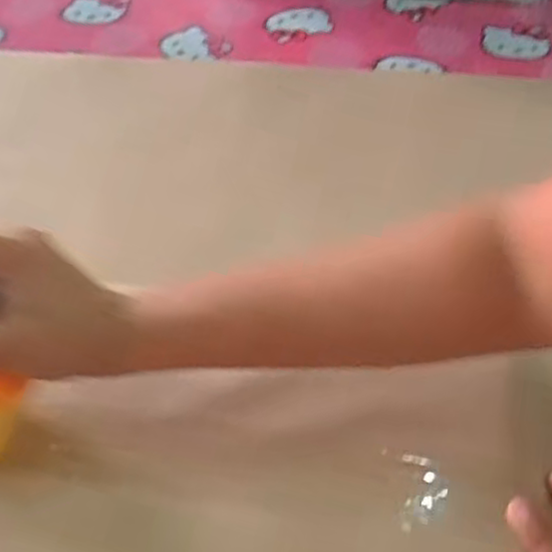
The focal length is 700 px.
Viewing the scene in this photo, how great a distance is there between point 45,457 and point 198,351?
118mm

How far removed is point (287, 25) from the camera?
81.5cm

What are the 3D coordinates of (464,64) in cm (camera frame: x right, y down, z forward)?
(21.1, -23.8, 74.9)

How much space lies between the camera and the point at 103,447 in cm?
42.5

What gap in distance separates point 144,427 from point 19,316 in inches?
4.76

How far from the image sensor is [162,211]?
2.193 feet

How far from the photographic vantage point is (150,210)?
0.669m

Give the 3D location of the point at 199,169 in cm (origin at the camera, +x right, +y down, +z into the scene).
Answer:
(-7.1, -10.2, 65.6)

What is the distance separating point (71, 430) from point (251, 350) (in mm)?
134

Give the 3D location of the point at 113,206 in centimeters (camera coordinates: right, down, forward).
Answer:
(-15.3, -6.8, 67.0)

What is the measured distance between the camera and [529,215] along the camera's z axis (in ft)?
1.023

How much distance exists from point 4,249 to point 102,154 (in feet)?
1.073

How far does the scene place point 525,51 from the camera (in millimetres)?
759

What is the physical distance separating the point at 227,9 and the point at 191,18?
0.048 meters

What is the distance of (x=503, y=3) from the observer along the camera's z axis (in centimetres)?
82.0

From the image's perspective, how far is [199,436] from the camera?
431 millimetres

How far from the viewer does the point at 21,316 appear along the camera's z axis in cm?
34.4
